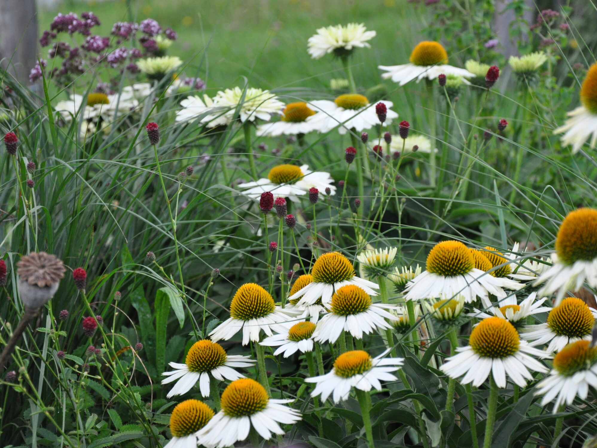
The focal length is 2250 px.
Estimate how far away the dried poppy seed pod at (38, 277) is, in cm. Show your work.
Endpoints: (34, 251), (34, 311)
Real size ~ 4.4 cm
Size in the image = 311 - 251 = 60 px
Depth = focal length * real size / size in the image = 2250 * 4.4 / 60 = 165.0 cm
